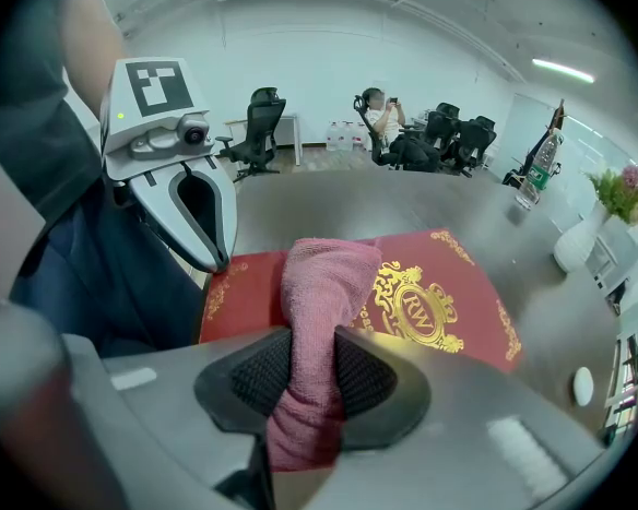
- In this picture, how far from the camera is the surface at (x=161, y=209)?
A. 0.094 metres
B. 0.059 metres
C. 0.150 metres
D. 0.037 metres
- A
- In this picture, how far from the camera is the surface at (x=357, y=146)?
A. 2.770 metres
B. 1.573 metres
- A
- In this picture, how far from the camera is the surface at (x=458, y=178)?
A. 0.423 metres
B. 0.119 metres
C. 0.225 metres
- A
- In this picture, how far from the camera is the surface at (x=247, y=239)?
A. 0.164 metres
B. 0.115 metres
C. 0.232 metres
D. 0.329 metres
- C
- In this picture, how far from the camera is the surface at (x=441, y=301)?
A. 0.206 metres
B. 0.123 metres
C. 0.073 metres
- B
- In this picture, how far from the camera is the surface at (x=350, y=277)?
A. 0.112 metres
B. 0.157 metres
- A
